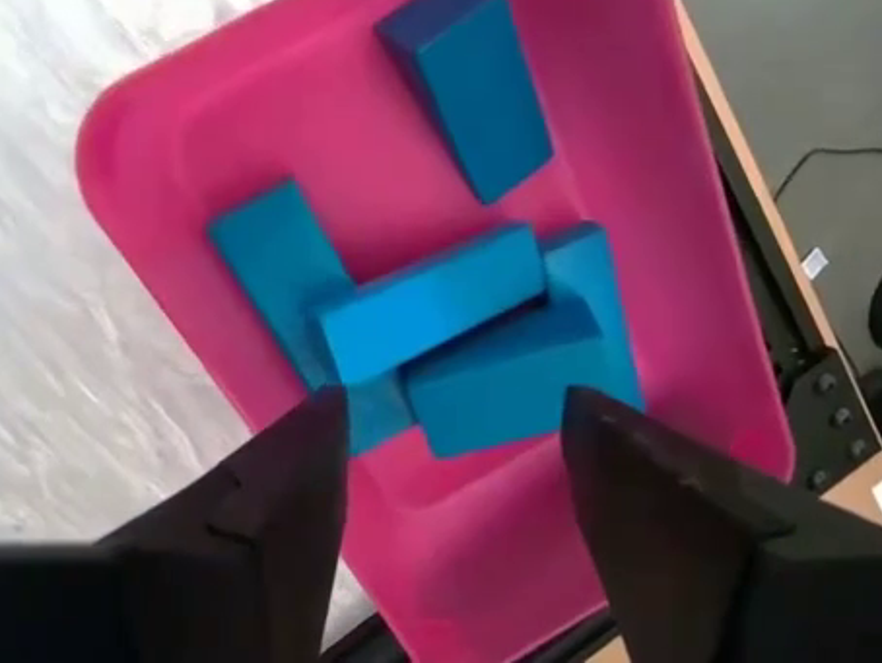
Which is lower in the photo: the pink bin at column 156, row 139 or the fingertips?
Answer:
the fingertips
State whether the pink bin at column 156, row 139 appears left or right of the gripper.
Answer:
left
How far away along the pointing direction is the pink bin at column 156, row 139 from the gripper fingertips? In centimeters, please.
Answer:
8.9 cm
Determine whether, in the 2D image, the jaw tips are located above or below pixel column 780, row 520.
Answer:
above
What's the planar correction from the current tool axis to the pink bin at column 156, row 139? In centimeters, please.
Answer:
left: 7.7 cm, up: 4.0 cm
